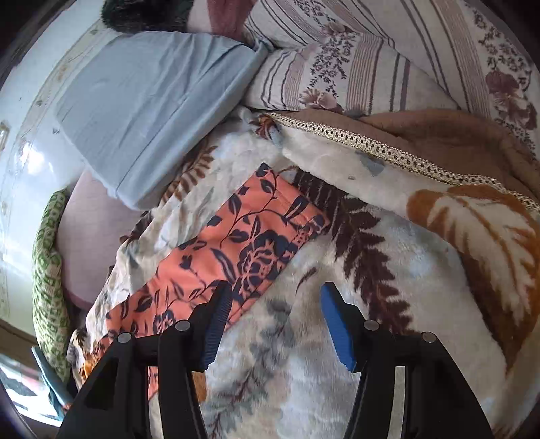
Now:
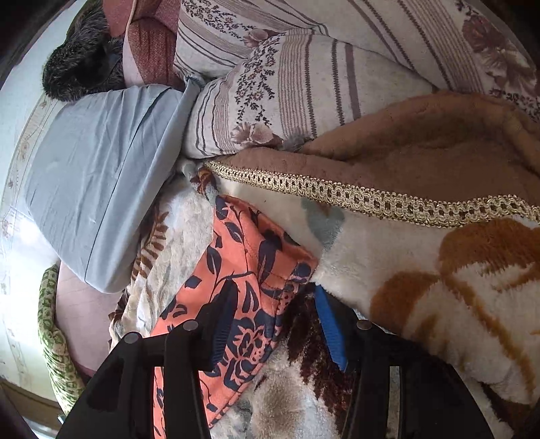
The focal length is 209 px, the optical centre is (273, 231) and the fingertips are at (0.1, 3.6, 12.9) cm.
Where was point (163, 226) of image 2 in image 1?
[209, 157]
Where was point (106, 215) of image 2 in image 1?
[161, 133]
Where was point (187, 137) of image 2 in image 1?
[252, 88]
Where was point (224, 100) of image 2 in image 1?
[300, 68]
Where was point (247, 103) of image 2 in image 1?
[321, 76]
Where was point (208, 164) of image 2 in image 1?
[268, 114]
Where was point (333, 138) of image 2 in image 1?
[384, 118]
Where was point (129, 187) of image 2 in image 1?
[192, 113]
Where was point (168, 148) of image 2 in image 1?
[235, 92]
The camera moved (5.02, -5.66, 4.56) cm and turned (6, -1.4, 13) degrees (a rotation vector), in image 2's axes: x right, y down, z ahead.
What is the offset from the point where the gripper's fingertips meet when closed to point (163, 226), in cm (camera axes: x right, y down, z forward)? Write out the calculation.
Same point in image 1: (209, 157)
Lens distortion: too large to triangulate
Depth ≈ 28.9 cm
Right of the camera ≈ -16.9 cm
Down from the camera ≈ -0.8 cm
Offset = (right, down, depth) - fingertips = (-16.9, -0.8, 28.9) - (0.1, 3.6, 12.9) = (-17.0, -4.4, 16.0) cm
Between the fingers? no
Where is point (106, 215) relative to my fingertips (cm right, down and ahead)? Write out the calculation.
Same point in image 1: (161, 133)
Lens distortion: too large to triangulate
Depth ≈ 22.9 cm
Right of the camera ≈ -24.2 cm
Down from the camera ≈ -2.2 cm
Offset = (right, down, depth) - fingertips = (-24.2, -2.2, 22.9) - (0.1, 3.6, 12.9) = (-24.3, -5.8, 10.0) cm
Between the fingers? no
